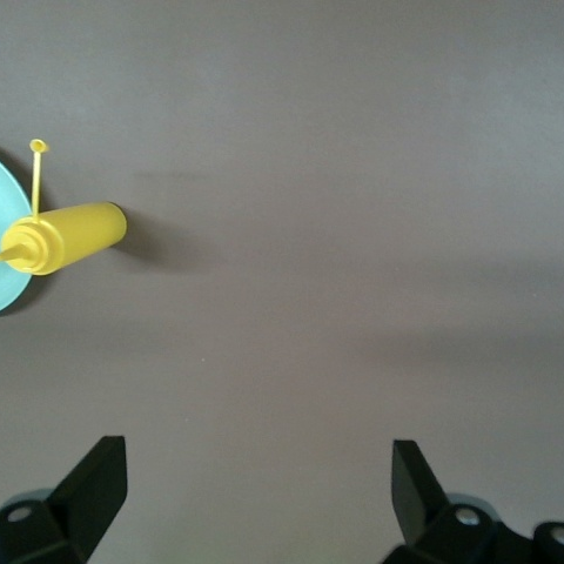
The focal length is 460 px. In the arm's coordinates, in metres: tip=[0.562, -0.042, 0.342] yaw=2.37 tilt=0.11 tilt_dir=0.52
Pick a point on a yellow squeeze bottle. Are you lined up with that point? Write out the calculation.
Yellow squeeze bottle: pixel (44, 241)
Where the gripper would land: (290, 267)
Gap right in the image ≈ -0.184 m
Gap up in the image ≈ 0.051 m
Image right, in the arm's axes = (cos(yaw), sin(yaw)) = (cos(2.37), sin(2.37)) = (-0.717, 0.697)
Image up, in the arm's axes = (-sin(yaw), cos(yaw)) = (-0.697, -0.717)
Move = gap right · image right + gap up · image up = -0.184 · (-0.717, 0.697) + 0.051 · (-0.697, -0.717) = (0.096, -0.165) m
New position = tip + move = (0.562, -0.042) + (0.096, -0.165) = (0.658, -0.207) m
Distance to move = √(0.096² + (-0.165)²) = 0.191 m
Lined up (within 0.02 m)? 0.191 ≥ 0.02, so no
